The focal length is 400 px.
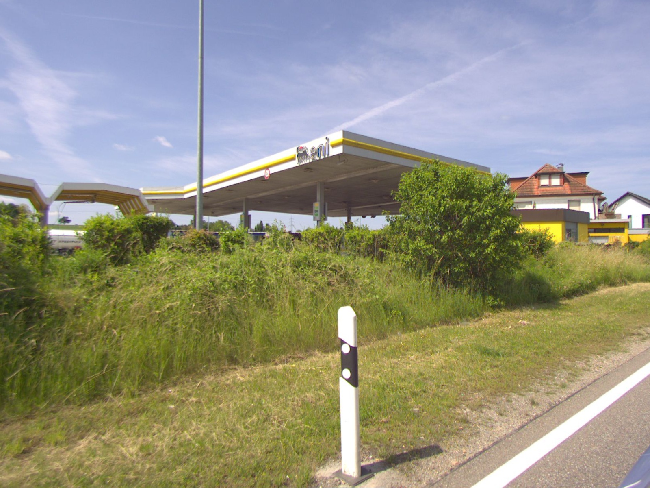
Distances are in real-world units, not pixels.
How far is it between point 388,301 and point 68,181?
2071 centimetres

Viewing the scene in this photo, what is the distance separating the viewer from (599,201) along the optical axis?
39.0 meters

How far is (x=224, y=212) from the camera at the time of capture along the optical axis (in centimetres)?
4683

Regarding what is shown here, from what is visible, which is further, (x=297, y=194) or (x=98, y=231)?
(x=297, y=194)

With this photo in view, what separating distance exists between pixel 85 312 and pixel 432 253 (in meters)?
7.56

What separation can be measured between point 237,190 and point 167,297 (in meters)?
25.2

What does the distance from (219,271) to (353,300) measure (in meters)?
2.32

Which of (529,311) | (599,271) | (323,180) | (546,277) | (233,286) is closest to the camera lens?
(233,286)

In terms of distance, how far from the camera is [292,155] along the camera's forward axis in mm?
20598

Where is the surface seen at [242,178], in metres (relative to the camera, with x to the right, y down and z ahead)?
(-5.09, -3.92, 25.26)

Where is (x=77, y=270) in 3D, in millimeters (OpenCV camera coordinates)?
(-3508, 359, 5923)

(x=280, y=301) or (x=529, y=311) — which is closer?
(x=280, y=301)

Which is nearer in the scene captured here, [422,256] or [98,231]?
[98,231]

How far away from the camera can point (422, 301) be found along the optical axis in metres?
8.18

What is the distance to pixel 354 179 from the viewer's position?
2509 cm

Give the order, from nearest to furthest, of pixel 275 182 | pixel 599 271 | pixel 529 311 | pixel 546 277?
pixel 529 311
pixel 546 277
pixel 599 271
pixel 275 182

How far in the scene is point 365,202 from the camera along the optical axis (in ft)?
120

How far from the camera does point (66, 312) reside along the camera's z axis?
17.1 feet

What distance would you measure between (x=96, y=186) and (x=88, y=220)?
57.4ft

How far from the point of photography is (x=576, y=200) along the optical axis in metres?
39.8

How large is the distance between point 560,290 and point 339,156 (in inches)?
443

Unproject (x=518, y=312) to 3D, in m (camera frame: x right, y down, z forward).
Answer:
(4.26, 1.45, 8.68)

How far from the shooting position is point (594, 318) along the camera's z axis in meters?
7.89
